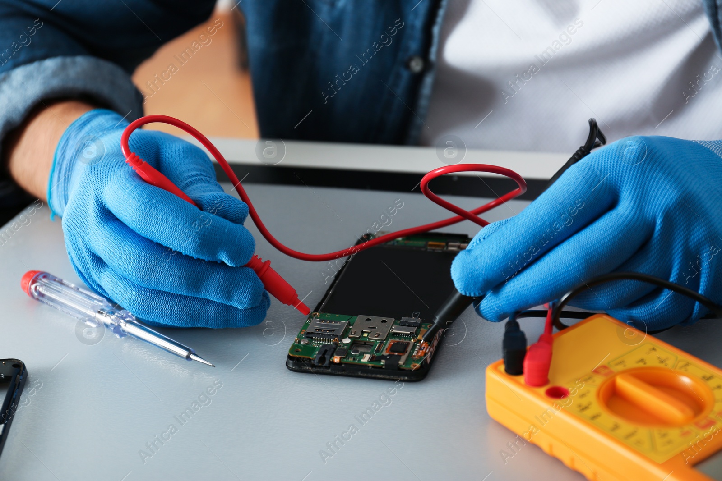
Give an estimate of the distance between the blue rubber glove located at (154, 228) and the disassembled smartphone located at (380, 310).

That's roughly 123 mm.

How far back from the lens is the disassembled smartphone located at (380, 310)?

439 mm.

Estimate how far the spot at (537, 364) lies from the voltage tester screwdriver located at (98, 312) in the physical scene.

It comes to 234 mm.

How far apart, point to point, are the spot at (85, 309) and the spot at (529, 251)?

240 mm or so.

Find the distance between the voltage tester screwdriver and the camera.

Roughly 450 mm from the viewpoint.

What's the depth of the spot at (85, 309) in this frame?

Looks like 458 mm.

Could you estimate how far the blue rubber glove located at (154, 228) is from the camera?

426 mm or so.

